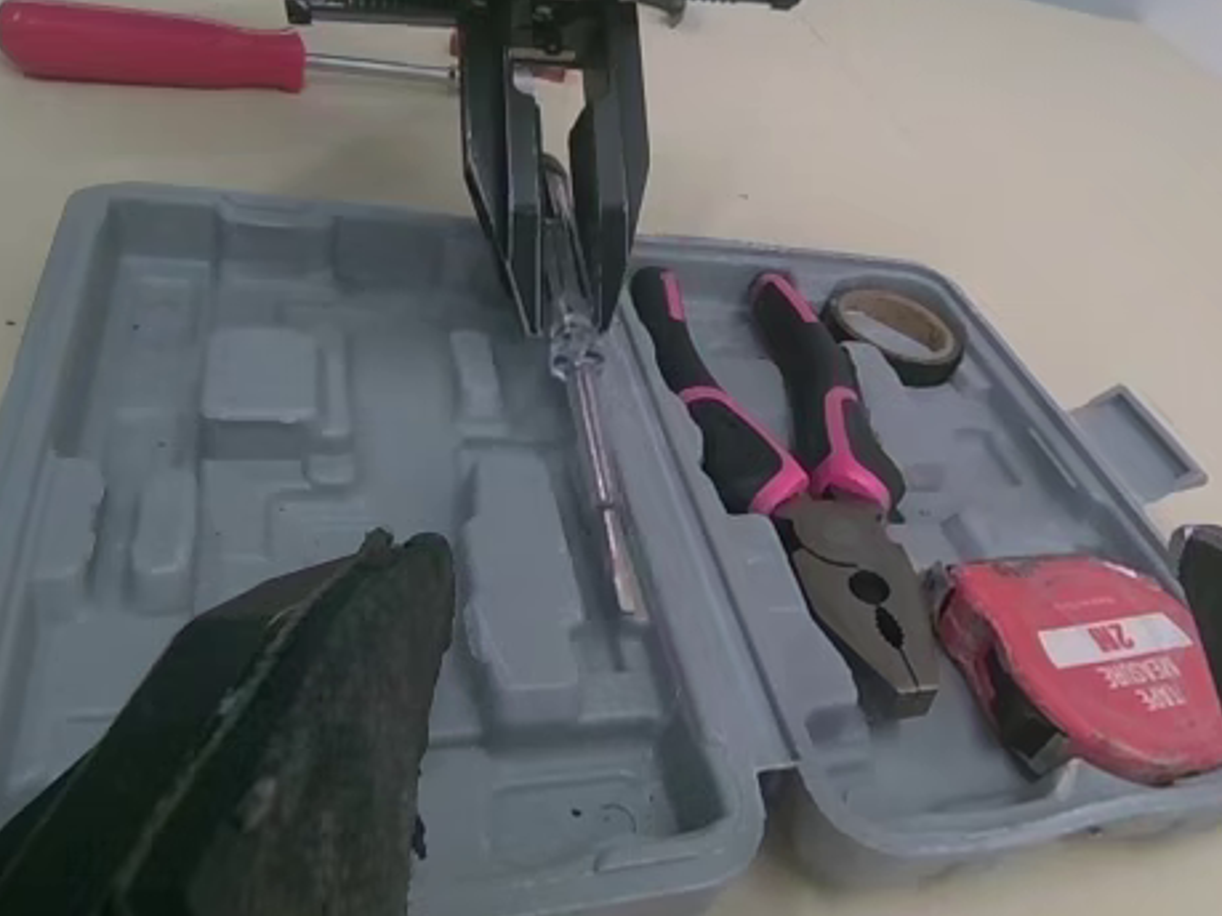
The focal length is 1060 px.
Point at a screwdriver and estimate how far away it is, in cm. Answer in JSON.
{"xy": [51, 38], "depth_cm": 31.3}
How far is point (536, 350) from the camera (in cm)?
25.3
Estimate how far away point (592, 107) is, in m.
0.241
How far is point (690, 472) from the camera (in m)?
0.225
